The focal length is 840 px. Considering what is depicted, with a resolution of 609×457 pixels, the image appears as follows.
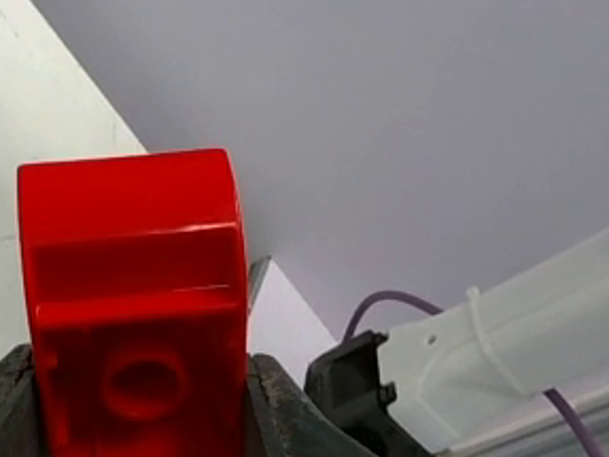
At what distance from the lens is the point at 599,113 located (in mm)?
736

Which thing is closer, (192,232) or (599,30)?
(192,232)

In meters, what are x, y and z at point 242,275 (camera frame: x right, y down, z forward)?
(-0.009, 0.007, 0.123)

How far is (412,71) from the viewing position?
73.3 cm

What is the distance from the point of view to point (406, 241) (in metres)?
0.80

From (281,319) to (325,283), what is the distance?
0.08 meters

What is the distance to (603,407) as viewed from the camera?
798 millimetres

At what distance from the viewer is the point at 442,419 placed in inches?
19.57

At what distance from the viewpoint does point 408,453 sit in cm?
50.4

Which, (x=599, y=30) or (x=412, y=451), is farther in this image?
(x=599, y=30)

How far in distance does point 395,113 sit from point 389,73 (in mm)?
36

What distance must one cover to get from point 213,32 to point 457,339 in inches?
14.66

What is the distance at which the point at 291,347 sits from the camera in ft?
2.50

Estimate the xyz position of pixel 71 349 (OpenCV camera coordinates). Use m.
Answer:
(-0.034, 0.018, 0.119)

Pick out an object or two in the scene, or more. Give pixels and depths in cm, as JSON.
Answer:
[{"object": "red lego", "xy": [132, 322], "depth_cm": 11.8}]

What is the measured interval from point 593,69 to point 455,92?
0.11 meters

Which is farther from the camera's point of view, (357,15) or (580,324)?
(357,15)

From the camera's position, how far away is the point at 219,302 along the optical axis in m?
0.12
